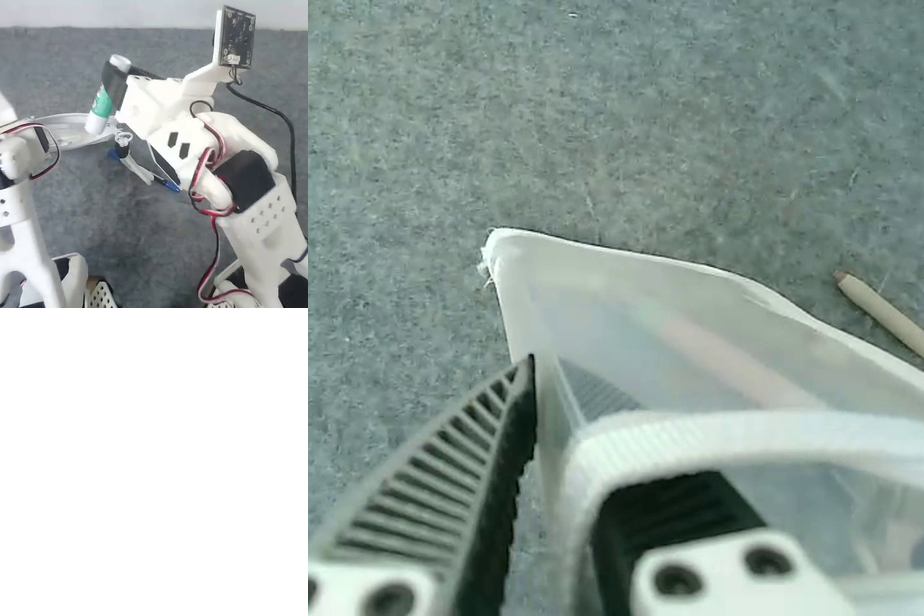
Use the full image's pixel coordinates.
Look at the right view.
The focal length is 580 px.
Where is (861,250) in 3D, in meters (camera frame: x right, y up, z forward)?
(0.124, 0.029, 0.298)

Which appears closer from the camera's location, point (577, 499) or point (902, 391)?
point (577, 499)

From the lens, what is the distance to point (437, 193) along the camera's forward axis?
283 mm

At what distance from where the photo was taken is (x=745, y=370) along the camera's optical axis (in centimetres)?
25.9

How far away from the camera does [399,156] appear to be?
283mm

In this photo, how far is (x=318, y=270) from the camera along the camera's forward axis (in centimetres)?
26.8

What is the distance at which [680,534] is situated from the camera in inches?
3.36

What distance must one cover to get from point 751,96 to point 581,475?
0.265 m

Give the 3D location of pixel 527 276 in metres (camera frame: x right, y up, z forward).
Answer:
(-0.040, 0.014, 0.262)

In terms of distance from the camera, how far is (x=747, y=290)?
0.283m

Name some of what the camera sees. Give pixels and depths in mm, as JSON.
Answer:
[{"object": "pencil", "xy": [907, 337], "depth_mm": 291}]

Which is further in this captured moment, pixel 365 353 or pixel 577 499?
pixel 365 353

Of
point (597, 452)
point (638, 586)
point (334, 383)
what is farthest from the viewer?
point (334, 383)

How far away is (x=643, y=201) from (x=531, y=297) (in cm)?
8.1

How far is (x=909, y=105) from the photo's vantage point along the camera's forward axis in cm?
31.2

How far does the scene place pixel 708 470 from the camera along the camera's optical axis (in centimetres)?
9.6

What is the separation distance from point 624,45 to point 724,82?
5.6 centimetres

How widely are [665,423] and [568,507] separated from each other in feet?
0.071
